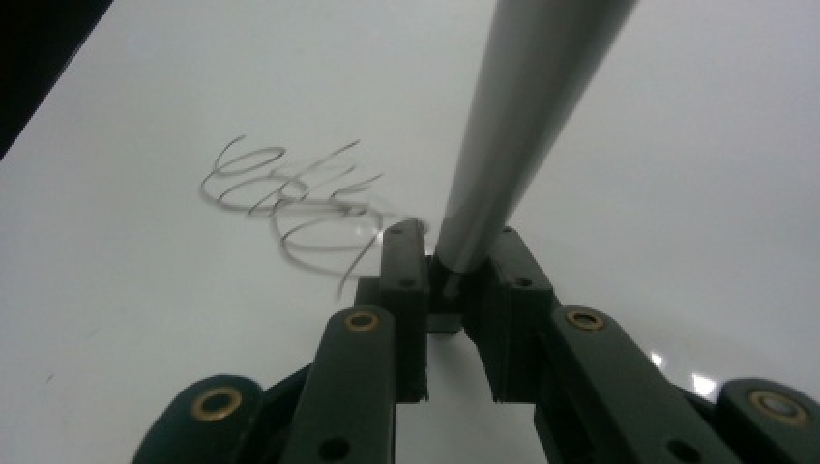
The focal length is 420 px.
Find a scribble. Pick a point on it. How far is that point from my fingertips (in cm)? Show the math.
Where the fingertips would meet: at (442, 256), depth ≈ 11.2 cm
Scribble: at (281, 190), depth ≈ 15.6 cm
Forward = object depth - fingertip depth = 15.6 - 11.2 = 4.4 cm
Right of the fingertips ≈ -5.6 cm
Down from the fingertips ≈ -2.2 cm
Straight-line distance = sqrt(forward^2 + right^2 + down^2) = sqrt(4.4^2 + (-5.6)^2 + (-2.2)^2) = 7.5 cm
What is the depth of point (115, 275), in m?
0.173
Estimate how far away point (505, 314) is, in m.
0.075
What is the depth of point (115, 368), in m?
0.157
